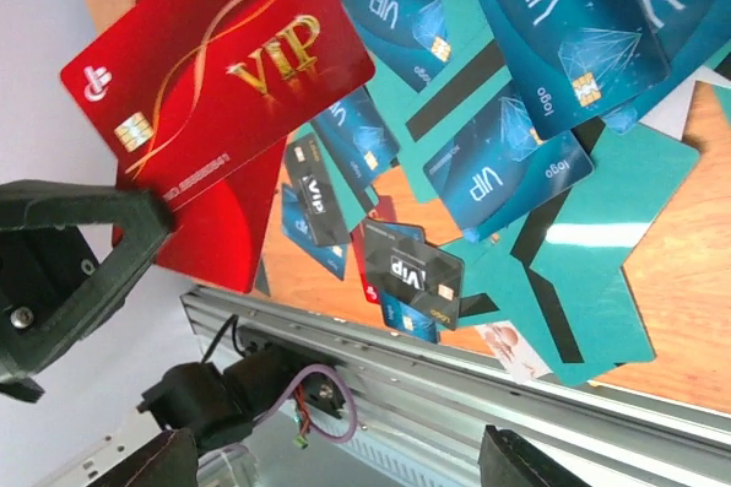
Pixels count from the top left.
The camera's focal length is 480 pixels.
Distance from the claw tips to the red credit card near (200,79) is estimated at 4.5 inches.
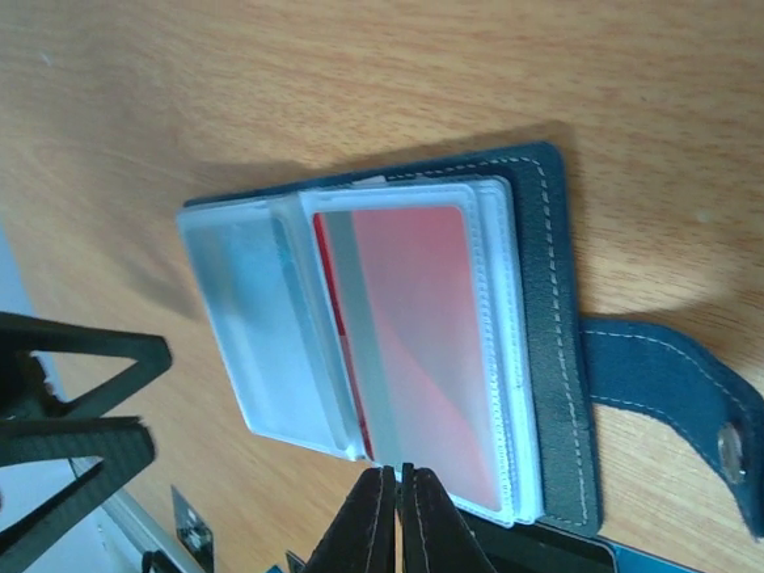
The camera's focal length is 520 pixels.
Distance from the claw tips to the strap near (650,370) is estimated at 2.3 inches.
